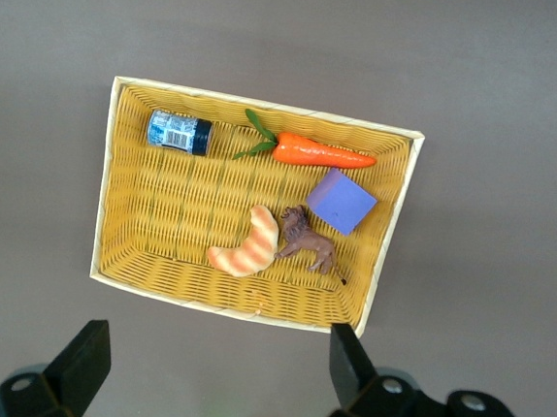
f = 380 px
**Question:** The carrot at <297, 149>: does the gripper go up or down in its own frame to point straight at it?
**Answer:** up

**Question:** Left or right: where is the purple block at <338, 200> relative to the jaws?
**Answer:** right

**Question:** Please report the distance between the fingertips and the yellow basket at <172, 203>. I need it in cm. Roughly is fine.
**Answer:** 34 centimetres

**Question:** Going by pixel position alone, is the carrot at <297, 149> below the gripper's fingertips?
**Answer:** no

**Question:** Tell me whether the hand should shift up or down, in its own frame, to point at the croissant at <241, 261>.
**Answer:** down

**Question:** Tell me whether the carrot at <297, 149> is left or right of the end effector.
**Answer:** right

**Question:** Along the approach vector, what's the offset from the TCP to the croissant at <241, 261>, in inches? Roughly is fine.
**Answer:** 11 inches

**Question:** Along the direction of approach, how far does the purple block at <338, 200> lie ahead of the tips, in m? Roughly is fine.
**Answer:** 0.27 metres

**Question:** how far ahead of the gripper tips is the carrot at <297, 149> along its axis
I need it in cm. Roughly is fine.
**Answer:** 28 centimetres

